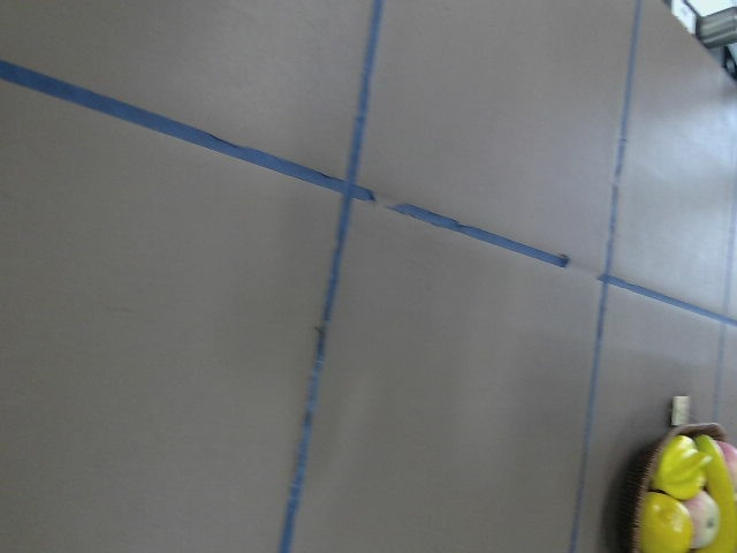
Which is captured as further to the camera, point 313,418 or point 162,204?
point 313,418

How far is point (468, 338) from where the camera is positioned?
0.50m

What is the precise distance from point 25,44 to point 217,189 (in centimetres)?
12.4

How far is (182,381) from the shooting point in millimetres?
331

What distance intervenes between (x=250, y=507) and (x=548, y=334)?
361mm

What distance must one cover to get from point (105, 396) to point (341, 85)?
26.8 cm

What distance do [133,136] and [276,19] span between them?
0.13m

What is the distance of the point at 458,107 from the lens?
19.04 inches

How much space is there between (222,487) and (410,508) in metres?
0.18

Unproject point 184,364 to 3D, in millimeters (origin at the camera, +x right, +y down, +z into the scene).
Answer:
(-114, 53, 332)

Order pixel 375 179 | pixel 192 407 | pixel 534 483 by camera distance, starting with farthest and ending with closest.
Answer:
pixel 534 483, pixel 375 179, pixel 192 407

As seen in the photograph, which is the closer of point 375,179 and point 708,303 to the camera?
point 375,179

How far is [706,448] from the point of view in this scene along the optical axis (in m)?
0.71

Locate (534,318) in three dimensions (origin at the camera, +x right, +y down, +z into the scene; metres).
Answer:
(0.174, 0.041, 0.561)

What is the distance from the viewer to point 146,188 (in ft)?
1.04

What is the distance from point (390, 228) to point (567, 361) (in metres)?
0.29

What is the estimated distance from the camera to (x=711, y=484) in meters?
0.69

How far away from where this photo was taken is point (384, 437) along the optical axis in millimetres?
434

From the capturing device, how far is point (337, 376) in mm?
404

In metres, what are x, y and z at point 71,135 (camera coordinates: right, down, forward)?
(-0.162, -0.079, 0.292)

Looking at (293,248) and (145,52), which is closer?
(145,52)

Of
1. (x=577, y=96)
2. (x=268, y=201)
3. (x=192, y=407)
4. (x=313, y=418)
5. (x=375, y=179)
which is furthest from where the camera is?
(x=577, y=96)

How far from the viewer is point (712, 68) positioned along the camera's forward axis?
84.9 cm
